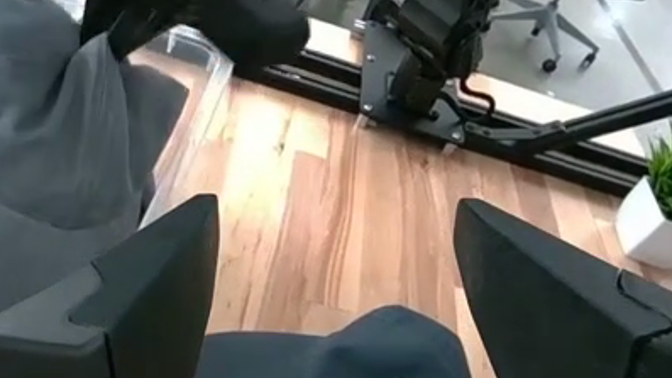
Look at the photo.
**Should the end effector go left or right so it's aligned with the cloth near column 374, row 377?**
Right.

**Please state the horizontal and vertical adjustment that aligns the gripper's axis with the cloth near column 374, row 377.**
0.037 m right, 0.206 m down.

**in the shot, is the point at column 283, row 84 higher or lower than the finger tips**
Higher.

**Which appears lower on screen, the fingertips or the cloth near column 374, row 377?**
The cloth near column 374, row 377.

